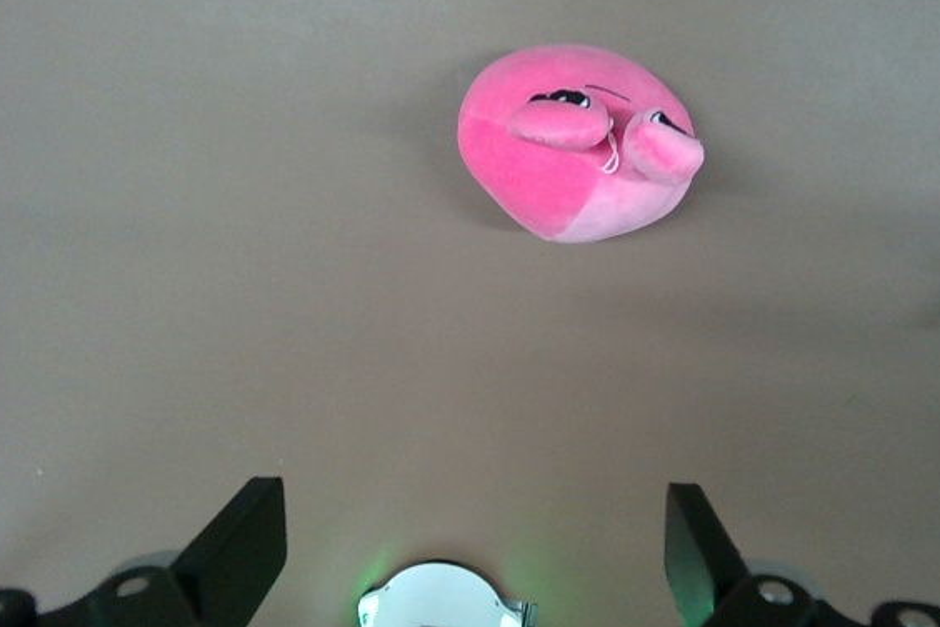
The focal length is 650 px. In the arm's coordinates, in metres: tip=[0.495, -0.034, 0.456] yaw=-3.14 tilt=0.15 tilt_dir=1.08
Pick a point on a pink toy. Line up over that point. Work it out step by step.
Pink toy: pixel (575, 139)
Spot straight below the gripper: (539, 241)
Gap right in the picture ~ 0.030 m
Gap up in the picture ~ 0.093 m
Picture right, in the arm's axes = (cos(yaw), sin(yaw)) = (cos(-3.14), sin(-3.14)) = (-1.000, -0.002)
Picture up, in the arm's axes = (-sin(yaw), cos(yaw)) = (0.002, -1.000)
Move = gap right * picture right + gap up * picture up = 0.030 * (-1.000, -0.002) + 0.093 * (0.002, -1.000) = (-0.030, -0.093) m
Goal = tip + move = (0.495, -0.034) + (-0.030, -0.093) = (0.465, -0.127) m
Distance to move = sqrt((-0.030)**2 + (-0.093)**2) = 0.098 m
Lined up already (within 0.02 m)? 0.098 >= 0.02, so no
